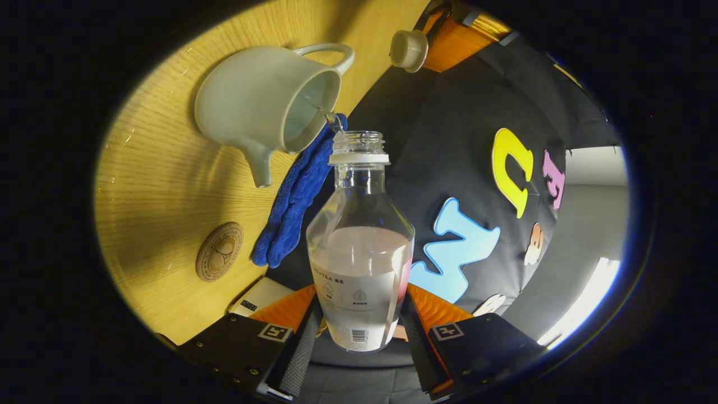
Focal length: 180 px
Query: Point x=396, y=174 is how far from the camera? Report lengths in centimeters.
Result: 43.4 centimeters
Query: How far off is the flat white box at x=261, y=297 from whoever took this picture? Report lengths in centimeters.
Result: 26.5 centimeters
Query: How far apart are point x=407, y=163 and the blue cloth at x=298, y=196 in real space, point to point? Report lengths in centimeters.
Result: 28.7 centimeters
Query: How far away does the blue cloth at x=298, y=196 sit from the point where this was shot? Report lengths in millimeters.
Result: 304 millimeters
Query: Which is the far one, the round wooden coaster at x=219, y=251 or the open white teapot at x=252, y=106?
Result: The round wooden coaster
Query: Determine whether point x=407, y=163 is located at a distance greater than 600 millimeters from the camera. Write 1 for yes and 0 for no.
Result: 0
